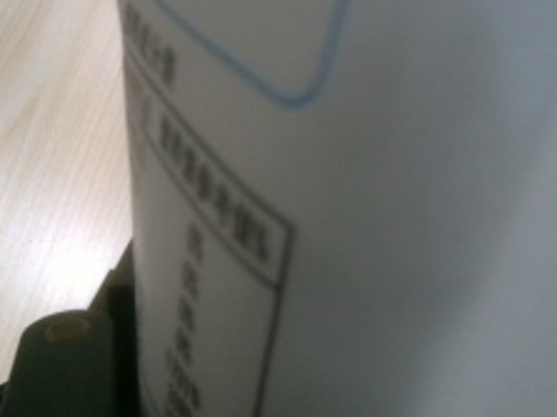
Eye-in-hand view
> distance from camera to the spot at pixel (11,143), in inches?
Around 7.4 inches.
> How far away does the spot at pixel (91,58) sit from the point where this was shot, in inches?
Estimated at 9.0 inches.
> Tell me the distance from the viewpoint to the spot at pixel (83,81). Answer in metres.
Roughly 0.226 metres.
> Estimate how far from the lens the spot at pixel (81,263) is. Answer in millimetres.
Close to 264 millimetres.
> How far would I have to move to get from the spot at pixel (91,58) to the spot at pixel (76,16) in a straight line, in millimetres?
Roughly 22 millimetres in a straight line.
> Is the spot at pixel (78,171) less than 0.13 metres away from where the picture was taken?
no
